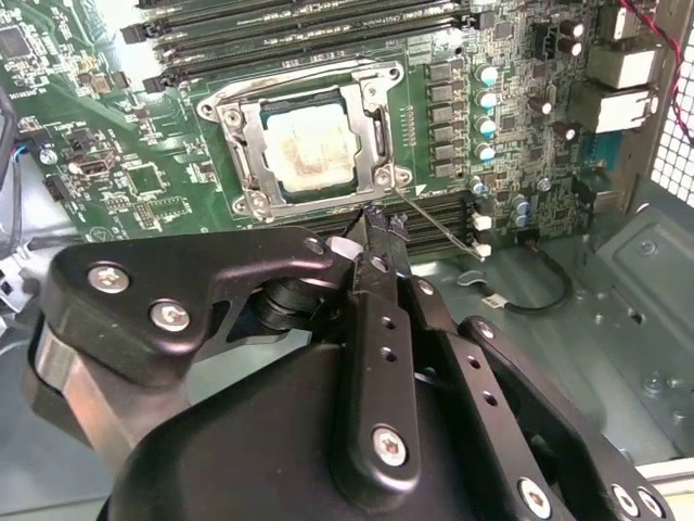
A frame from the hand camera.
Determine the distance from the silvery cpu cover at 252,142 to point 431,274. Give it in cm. 13.6
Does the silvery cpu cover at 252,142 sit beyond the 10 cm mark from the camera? yes
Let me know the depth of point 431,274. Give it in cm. 27.6
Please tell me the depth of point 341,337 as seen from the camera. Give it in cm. 9.5
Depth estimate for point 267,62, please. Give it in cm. 20.1
